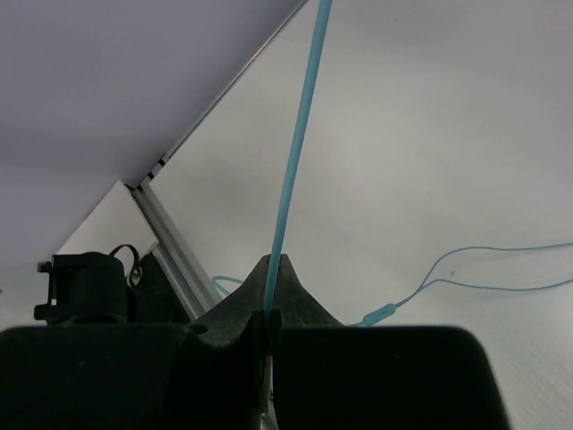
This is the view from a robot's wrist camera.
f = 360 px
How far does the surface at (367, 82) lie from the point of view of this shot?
Looks like 42.4 centimetres.
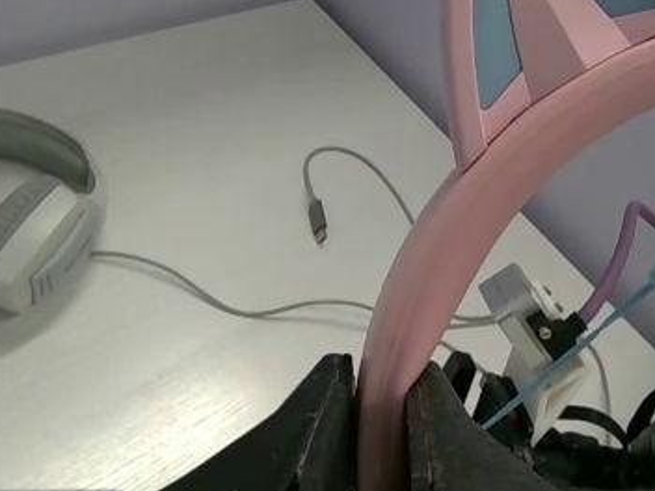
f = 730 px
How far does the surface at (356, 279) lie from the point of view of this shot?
Looks like 73.4 centimetres.
